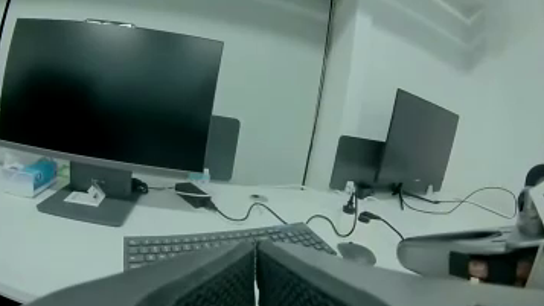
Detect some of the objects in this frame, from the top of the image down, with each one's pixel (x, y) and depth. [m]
black computer monitor: [416, 153], 0.860 m
black keyboard: [145, 250], 0.348 m
computer mouse: [354, 251], 0.456 m

